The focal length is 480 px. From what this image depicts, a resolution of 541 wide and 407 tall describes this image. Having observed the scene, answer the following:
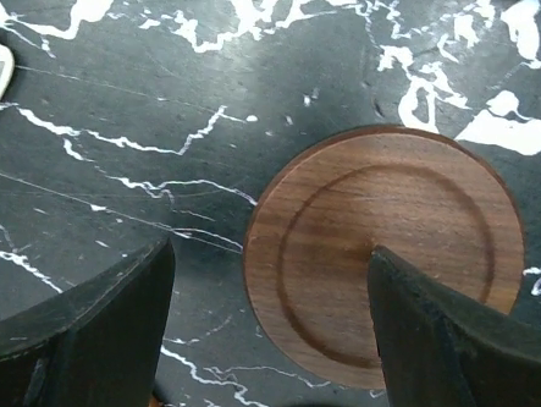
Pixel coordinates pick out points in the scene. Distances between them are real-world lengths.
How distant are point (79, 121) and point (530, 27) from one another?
0.456 ft

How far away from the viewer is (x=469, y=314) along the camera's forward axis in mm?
90

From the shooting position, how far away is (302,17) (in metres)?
0.14

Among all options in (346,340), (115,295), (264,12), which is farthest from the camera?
(346,340)

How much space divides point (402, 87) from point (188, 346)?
0.11 metres

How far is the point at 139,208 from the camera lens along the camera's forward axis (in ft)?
0.52

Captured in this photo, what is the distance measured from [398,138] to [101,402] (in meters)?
0.10

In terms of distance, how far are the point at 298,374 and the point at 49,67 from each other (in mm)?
132

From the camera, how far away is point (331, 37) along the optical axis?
0.14 m

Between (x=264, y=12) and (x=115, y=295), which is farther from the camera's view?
(x=264, y=12)

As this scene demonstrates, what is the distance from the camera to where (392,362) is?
11.7cm

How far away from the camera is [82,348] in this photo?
0.272ft

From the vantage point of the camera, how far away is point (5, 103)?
14.9 cm

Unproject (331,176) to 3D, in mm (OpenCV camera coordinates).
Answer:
(19, -8, 146)

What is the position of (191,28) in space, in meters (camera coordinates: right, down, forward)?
(-0.024, -0.052, 0.141)

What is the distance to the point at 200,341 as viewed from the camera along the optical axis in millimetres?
170

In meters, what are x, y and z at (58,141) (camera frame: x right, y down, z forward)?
(-0.068, -0.020, 0.152)

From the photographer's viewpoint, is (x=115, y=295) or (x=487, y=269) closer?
(x=115, y=295)

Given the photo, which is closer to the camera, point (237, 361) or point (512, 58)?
point (512, 58)

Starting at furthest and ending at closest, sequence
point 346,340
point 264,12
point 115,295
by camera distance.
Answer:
point 346,340 → point 264,12 → point 115,295

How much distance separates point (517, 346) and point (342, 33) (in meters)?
0.10

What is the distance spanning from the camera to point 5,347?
0.07m

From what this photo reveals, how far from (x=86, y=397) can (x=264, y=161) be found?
0.287 ft
